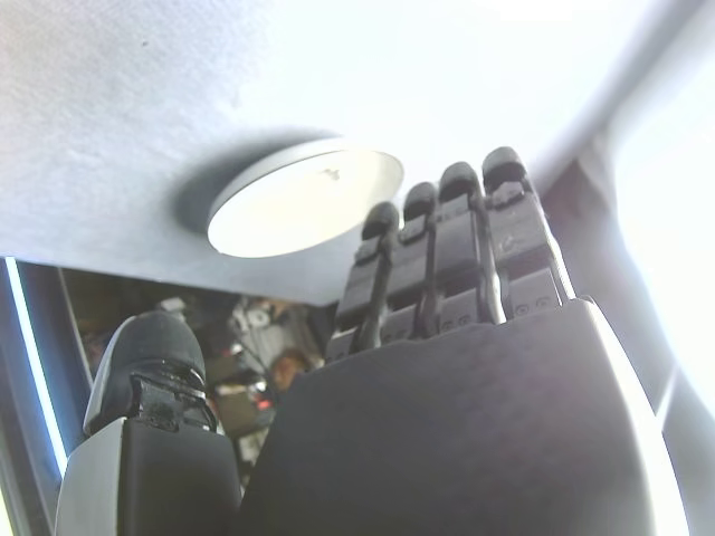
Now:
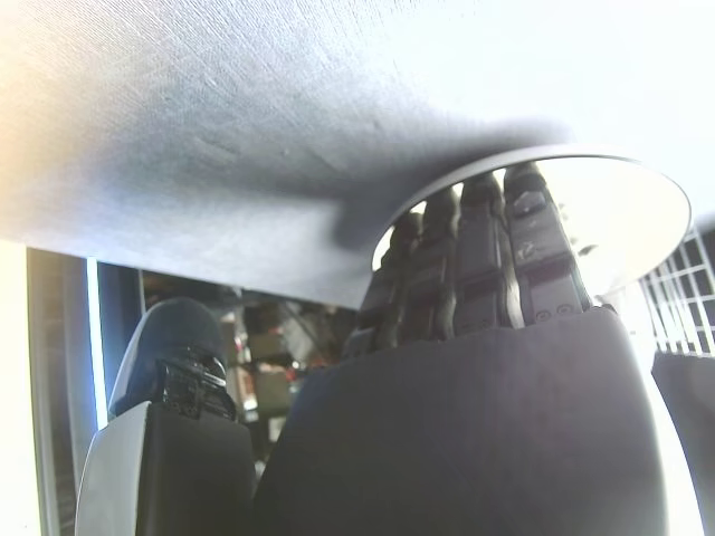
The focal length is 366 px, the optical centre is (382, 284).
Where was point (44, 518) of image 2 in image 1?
[14, 515]
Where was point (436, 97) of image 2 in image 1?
[215, 102]
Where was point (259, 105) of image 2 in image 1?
[101, 123]
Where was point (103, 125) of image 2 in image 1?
[6, 149]
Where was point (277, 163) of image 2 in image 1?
[130, 160]
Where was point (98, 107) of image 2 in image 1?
[1, 139]
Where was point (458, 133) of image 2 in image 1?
[249, 122]
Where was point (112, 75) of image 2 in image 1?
[6, 119]
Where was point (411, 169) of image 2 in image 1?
[233, 151]
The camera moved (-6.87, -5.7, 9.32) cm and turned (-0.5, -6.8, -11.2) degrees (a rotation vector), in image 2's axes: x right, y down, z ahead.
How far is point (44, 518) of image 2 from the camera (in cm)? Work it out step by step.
Match in image 1: (14, 515)
Lens distortion: too large to triangulate
Depth by eye ≈ 35.2 cm
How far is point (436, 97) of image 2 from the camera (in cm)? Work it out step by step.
Match in image 1: (215, 102)
Lens distortion: small
Without the rotation = (215, 102) rotated by (0.5, 6.8, 11.2) degrees = (301, 81)
Shift in x = 301 − 436 = -135 px
Pixels from centre = 301 − 382 = -81 px
Depth = (focal length × move right − pixels from centre × move ahead) ÷ shift = (366 × (-6.87) − (-81) × 9.32) ÷ (-135) = (-2514.42 − (-754.92)) ÷ (-135) = -1759.5 ÷ (-135) = 13.0 cm
